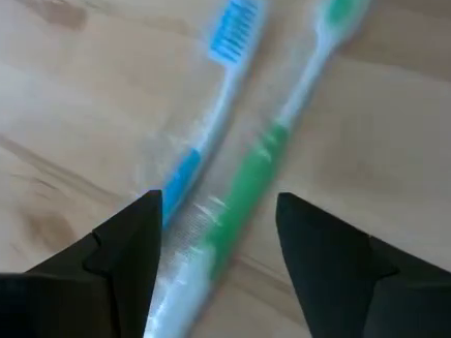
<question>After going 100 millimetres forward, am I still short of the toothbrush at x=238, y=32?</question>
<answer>Nope.</answer>
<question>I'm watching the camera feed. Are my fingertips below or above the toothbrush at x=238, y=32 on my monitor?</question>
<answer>Below.</answer>
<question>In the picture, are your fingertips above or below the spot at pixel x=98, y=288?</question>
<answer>Above.</answer>
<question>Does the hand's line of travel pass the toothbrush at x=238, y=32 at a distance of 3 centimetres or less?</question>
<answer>Nope.</answer>
